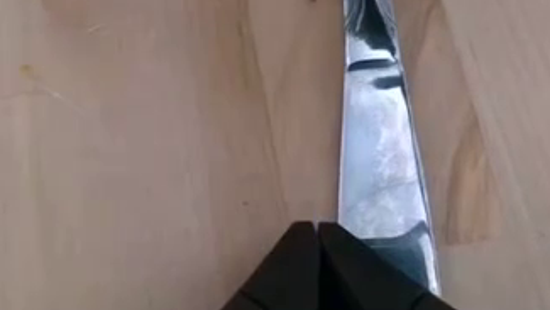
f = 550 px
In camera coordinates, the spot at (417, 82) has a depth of 10.4 centimetres.
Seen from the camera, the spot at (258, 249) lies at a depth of 9.7 centimetres.
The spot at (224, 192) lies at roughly 9.8 centimetres from the camera.
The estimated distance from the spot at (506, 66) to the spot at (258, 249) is 5.8 centimetres.
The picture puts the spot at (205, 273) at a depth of 9.5 centimetres.
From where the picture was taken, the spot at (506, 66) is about 10.4 centimetres away.
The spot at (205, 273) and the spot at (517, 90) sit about 6.6 centimetres from each other.
